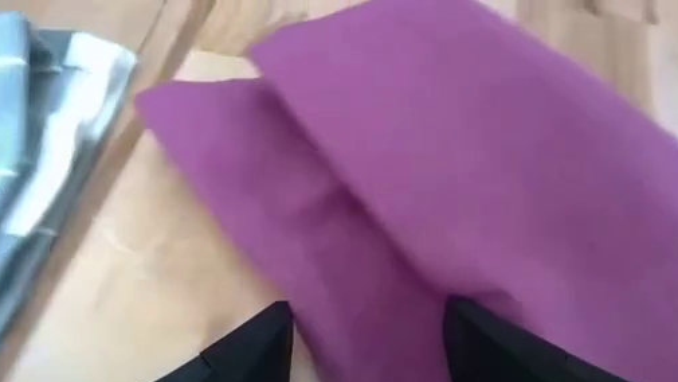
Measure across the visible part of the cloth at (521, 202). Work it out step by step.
Physical size ≈ 11.9 cm
Edge pixels: (309, 345), (645, 119)
Size in the image = √((645 − 309)² + (345 − 119)²) = 405 px
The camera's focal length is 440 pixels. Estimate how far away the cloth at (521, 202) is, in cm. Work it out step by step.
Distance = focal length × physical size / size in the image = 440 × 11.9 / 405 = 12.9 cm
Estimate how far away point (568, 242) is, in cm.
11.7
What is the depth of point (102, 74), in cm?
16.2
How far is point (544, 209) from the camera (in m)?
0.120
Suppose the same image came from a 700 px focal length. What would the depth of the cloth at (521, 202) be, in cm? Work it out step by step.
Distance = focal length × physical size / size in the image = 700 × 11.9 / 405 = 20.6 cm
